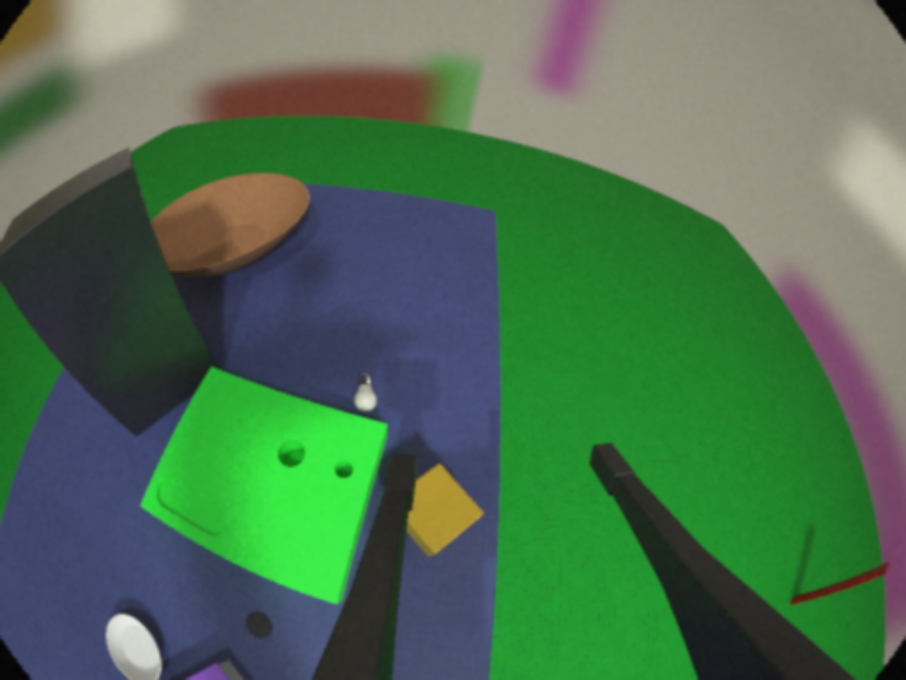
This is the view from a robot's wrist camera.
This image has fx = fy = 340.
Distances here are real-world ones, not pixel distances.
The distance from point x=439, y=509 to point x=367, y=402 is 12 centimeters.
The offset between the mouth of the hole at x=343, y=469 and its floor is 2 centimeters.
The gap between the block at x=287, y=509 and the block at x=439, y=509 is 2 centimeters.
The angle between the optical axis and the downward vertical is 41°.
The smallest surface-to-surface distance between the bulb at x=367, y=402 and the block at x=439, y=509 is 8 centimeters.
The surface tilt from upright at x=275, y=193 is 46°.
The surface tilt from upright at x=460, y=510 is 90°.
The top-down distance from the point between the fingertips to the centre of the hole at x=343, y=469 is 9 centimeters.
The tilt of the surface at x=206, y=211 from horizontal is 41°.
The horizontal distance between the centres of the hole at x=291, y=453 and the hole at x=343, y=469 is 4 centimeters.
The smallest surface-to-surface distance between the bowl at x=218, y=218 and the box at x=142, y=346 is 3 centimeters.
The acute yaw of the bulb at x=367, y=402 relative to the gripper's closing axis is 83°.
